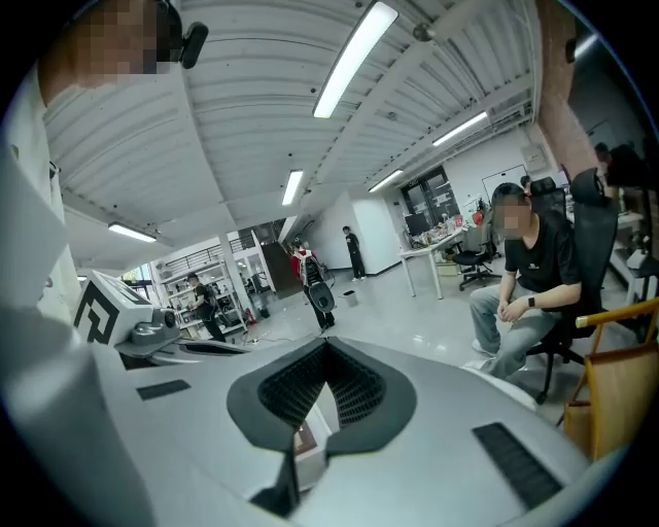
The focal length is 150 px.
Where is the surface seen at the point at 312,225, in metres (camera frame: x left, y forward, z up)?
(0.434, 6.336, 1.434)

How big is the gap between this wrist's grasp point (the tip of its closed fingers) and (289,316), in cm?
391.4

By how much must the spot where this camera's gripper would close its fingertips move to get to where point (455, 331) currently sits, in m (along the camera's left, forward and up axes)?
(-1.379, 1.136, -0.687)

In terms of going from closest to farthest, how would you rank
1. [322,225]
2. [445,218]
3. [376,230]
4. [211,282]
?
1. [445,218]
2. [211,282]
3. [376,230]
4. [322,225]

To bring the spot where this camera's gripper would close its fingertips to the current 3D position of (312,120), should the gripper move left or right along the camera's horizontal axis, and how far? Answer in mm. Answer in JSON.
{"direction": "left", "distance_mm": 140}

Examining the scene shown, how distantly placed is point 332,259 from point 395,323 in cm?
440.1

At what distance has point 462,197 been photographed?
11.582ft

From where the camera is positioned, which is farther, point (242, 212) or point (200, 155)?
point (242, 212)

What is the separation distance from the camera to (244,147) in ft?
6.022

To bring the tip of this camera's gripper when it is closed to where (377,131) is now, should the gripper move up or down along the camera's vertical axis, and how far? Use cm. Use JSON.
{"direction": "up", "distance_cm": 243.9}

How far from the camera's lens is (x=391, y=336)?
166.2cm

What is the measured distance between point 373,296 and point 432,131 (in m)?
3.931

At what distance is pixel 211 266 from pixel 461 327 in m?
5.164

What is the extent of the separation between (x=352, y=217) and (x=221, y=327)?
16.379 ft

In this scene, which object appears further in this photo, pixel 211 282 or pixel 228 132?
pixel 211 282

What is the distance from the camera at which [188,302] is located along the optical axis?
10.683ft

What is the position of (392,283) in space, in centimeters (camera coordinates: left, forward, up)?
(-165.5, 348.8, -54.7)

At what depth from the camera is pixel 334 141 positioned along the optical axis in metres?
2.371

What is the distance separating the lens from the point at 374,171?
4095mm

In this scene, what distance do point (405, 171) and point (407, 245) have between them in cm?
327.0

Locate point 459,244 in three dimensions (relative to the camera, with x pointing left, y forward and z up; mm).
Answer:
(-2192, 2022, 258)

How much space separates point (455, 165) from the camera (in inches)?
131.02

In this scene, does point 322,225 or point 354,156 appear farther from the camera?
point 322,225

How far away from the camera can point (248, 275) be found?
4.881m

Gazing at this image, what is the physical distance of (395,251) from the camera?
5.085m

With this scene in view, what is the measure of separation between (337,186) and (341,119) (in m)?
2.564

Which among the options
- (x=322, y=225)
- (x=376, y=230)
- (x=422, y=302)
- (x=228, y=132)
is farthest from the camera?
(x=322, y=225)
